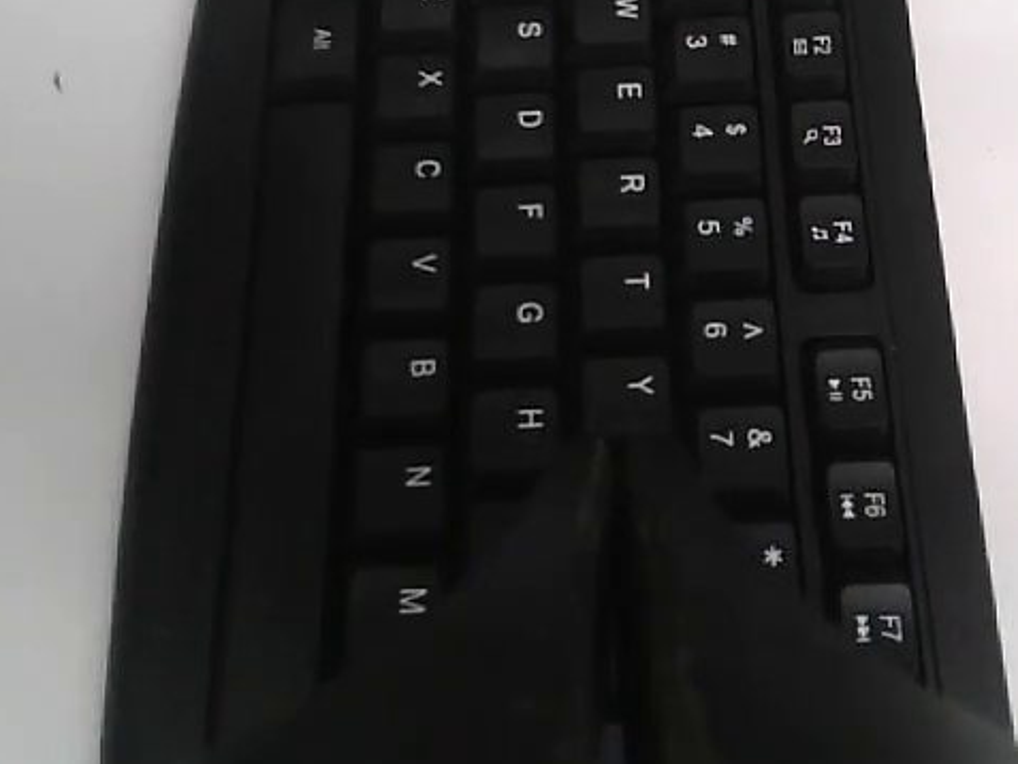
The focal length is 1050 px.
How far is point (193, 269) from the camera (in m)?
0.194
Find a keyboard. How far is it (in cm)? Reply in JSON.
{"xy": [549, 146], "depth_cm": 19.5}
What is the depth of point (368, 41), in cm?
20.7
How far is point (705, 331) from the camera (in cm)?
18.1
